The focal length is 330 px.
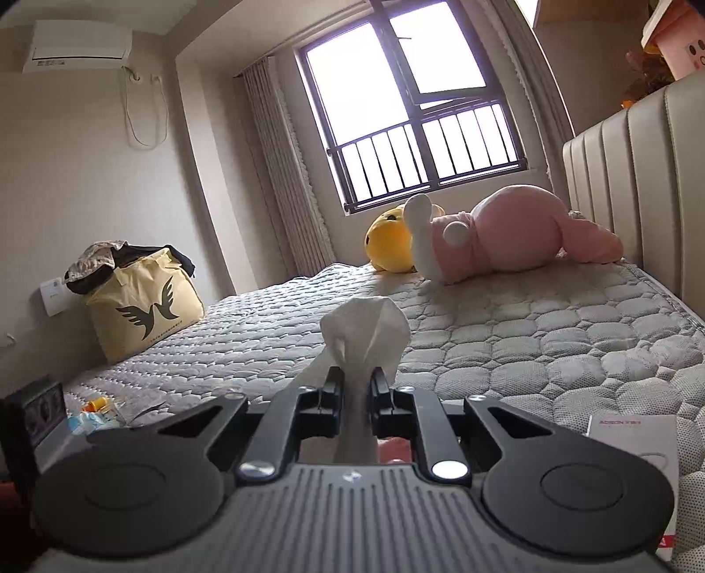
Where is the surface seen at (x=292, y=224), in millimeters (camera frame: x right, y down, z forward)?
(-476, -567, 2508)

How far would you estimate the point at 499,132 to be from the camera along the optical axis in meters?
1.854

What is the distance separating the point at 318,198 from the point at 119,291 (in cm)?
172.3

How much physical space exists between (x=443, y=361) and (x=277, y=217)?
232.8 cm

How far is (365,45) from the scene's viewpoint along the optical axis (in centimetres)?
198.3

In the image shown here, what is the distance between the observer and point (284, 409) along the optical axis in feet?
0.266

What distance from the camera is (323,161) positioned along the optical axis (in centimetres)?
236.3

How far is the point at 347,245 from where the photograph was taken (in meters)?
2.500

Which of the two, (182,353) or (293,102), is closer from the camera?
(182,353)

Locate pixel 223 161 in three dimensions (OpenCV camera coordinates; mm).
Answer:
(-961, -1005, 2159)

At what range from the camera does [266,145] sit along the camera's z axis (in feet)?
7.833

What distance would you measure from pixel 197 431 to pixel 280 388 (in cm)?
48.3

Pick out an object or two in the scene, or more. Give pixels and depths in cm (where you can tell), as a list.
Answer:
- tissue (363, 326): 13.7 cm
- yellow bag (141, 303): 112.4 cm
- white booklet (635, 440)

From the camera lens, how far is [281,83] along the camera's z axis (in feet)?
7.399

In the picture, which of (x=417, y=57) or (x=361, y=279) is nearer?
(x=361, y=279)

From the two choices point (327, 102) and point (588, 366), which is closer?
point (588, 366)

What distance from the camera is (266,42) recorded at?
1.968 m

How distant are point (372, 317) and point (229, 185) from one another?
2.390 meters
